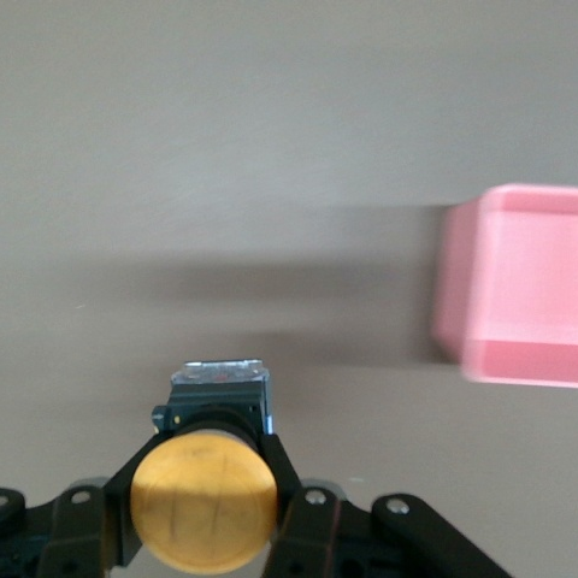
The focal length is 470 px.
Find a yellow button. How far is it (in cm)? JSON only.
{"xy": [204, 490], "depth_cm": 11.5}
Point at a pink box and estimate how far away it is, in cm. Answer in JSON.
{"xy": [532, 292], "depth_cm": 32.0}
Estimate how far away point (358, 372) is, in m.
0.332
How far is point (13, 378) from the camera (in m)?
0.336
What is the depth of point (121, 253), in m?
0.322
